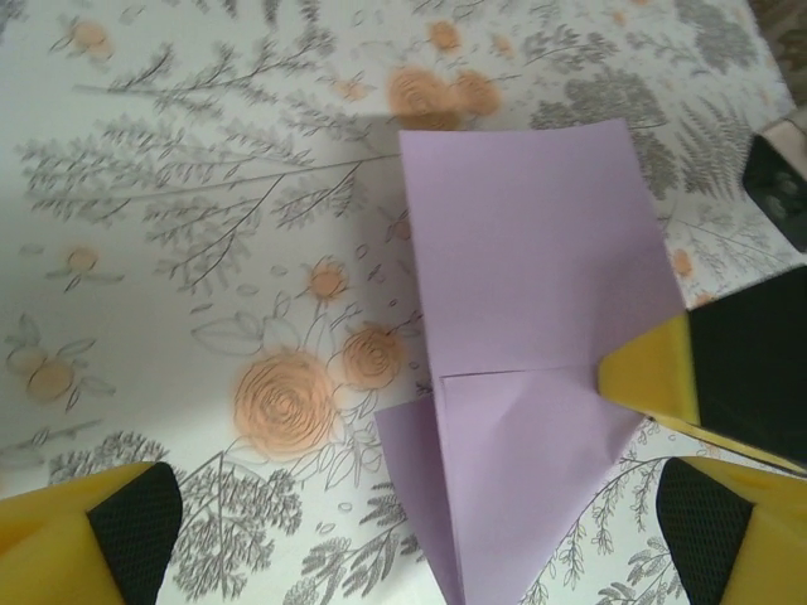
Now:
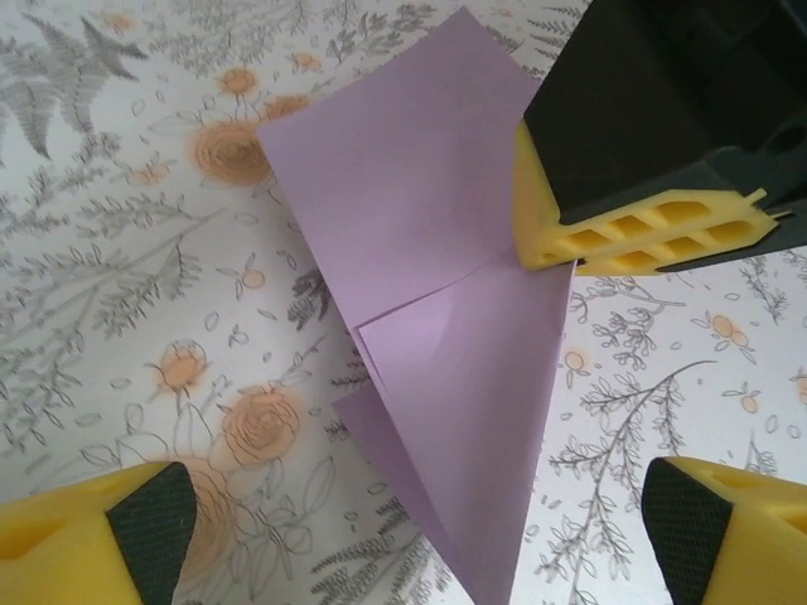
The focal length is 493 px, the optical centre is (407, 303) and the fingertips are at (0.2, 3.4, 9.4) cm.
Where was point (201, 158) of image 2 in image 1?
[394, 97]
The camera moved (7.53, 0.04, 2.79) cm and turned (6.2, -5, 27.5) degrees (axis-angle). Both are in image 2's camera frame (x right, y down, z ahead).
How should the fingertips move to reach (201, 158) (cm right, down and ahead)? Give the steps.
Same point in image 1: (394, 97)
Lens distortion: small
Without the rotation = (394, 97) rotated by (-6.2, 5, -27.5) degrees = (358, 174)
Shift in x = 358 - 201 = 157 px
Pixels from centre = 358 - 407 = -49 px
Depth = (focal length * move right - pixels from centre * move ahead) / shift = (493 * 7.53 - (-49) * 2.79) / 157 = (3712.29 - (-136.71)) / 157 = 3849 / 157 = 24.5 cm
Right of the camera ~ -10.4 cm
Down from the camera ~ -7.3 cm
Offset = (right, down, depth) - fingertips = (-10.4, -7.3, 24.5) - (0.2, 3.4, 9.4) = (-10.6, -10.7, 15.1) cm
Is that point where the fingertips would close? no
